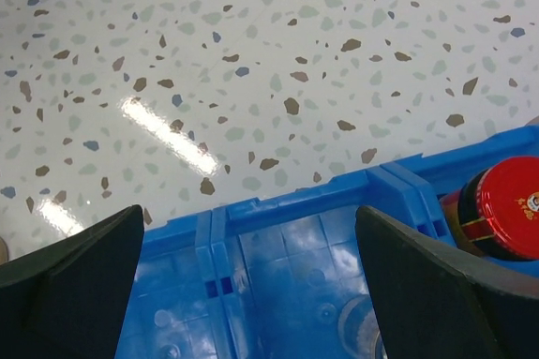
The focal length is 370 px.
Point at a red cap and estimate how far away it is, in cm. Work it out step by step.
Location: (504, 205)
Edges: (510, 159), (510, 250)
Size in pixels = 250 - 159 = 91 px
Real size ≈ 5.9 cm
Depth = focal length × real size / size in pixels = 370 × 5.9 / 91 = 24.0 cm
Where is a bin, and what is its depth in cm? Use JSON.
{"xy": [319, 259], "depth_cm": 35.8}
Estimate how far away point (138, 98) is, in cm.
42.1
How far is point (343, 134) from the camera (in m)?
0.393
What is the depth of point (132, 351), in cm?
34.6
